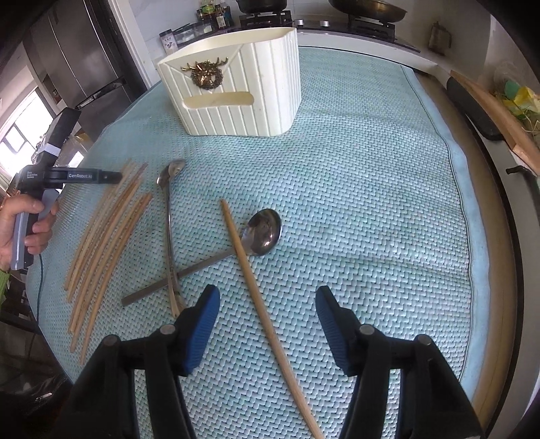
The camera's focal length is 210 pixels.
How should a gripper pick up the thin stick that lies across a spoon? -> Close gently across its narrow width near the middle and lift straight up so the spoon beneath isn't dragged.
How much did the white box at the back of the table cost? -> I can't tell what the white box cost from a photo.
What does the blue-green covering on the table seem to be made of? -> Woven fabric
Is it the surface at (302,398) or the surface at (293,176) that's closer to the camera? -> the surface at (302,398)
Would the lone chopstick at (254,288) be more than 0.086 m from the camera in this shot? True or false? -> true
